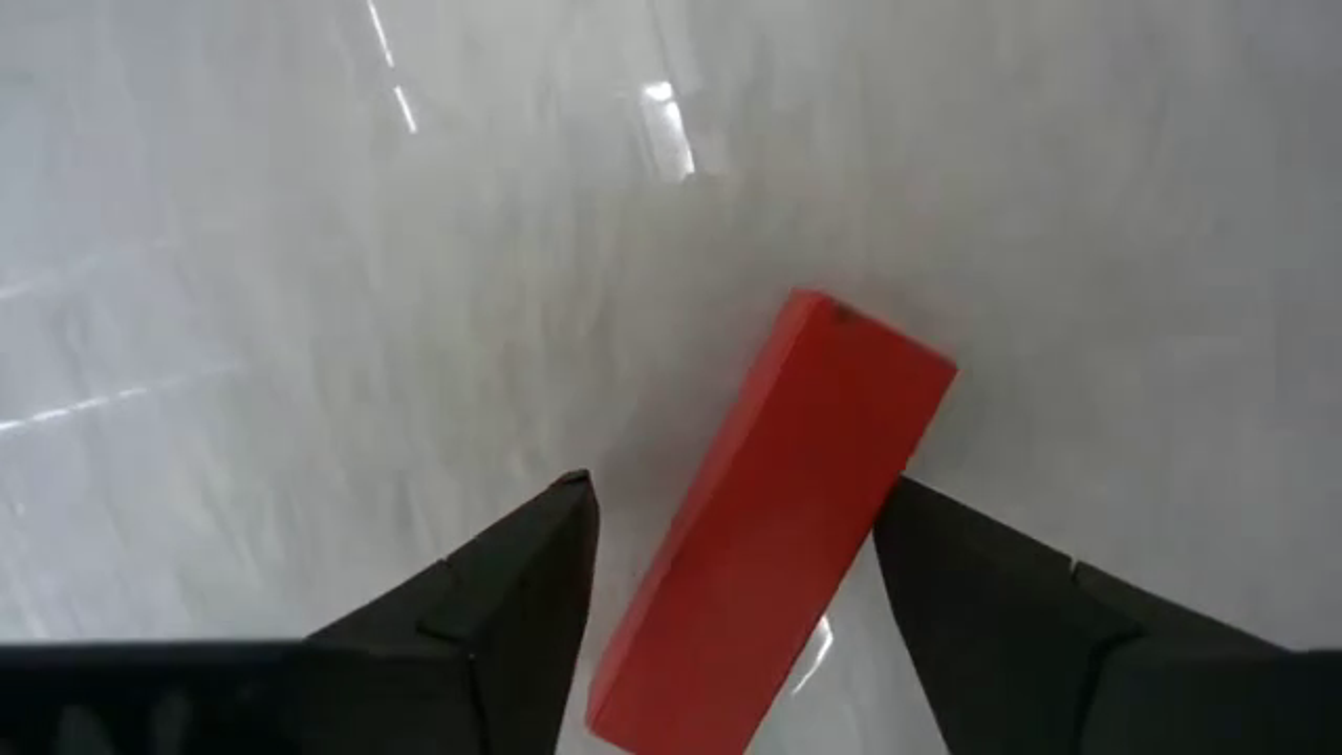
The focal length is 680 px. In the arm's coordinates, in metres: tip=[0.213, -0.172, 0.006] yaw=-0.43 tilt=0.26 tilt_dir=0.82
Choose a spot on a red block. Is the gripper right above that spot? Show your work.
Red block: pixel (787, 523)
Going straight down, the gripper lands at: (739, 502)
Error right in the picture ≈ 0.005 m
Error up in the picture ≈ -0.001 m
Picture right, in the arm's axes = (cos(yaw), sin(yaw)) = (cos(-0.43), sin(-0.43)) = (0.909, -0.417)
Picture up, in the arm's axes = (-sin(yaw), cos(yaw)) = (0.417, 0.909)
Move = error right × picture right + error up × picture up = 0.005 × (0.909, -0.417) + (-0.001) × (0.417, 0.909) = (0.004, -0.003) m
New position = tip + move = (0.213, -0.172) + (0.004, -0.003) = (0.217, -0.175) m
Length of the move = √(0.004² + (-0.003)²) = 0.005 m
Lined up (within 0.02 m)? 0.005 < 0.02, so yes
